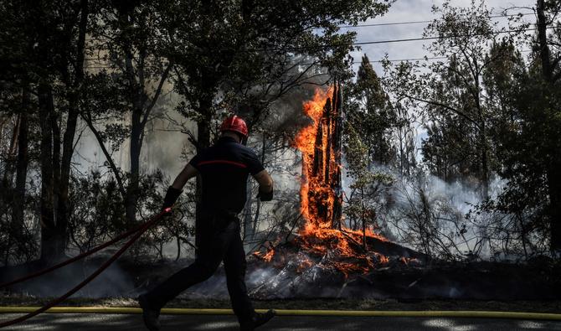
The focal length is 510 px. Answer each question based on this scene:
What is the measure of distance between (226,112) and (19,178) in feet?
23.2

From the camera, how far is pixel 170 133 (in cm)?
3228

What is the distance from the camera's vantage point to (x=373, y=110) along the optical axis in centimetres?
1672

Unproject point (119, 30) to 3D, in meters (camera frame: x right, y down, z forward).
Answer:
(-3.86, -3.23, 12.12)

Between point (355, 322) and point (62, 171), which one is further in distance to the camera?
point (62, 171)

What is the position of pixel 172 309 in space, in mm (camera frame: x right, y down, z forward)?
(-1275, 1694, 5957)

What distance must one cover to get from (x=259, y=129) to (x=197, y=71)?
2.89m

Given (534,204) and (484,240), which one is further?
(484,240)

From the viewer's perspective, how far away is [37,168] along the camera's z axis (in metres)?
14.7

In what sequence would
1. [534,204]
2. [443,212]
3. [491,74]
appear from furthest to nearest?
[491,74], [443,212], [534,204]

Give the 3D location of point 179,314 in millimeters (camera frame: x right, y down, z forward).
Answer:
(-1166, 1723, 5855)

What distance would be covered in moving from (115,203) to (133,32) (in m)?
3.86

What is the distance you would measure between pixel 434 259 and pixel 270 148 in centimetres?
1804

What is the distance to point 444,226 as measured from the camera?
44.9 feet

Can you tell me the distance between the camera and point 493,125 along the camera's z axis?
15.9 meters

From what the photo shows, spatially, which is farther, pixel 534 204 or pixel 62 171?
pixel 62 171

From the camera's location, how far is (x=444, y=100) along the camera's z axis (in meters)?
22.5

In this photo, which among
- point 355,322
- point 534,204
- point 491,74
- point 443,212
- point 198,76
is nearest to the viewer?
point 355,322

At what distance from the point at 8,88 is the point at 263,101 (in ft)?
19.5

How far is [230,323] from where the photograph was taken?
17.6ft

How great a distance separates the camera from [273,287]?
911cm

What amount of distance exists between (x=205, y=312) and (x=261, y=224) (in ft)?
75.3

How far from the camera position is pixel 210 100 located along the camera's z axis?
38.9ft
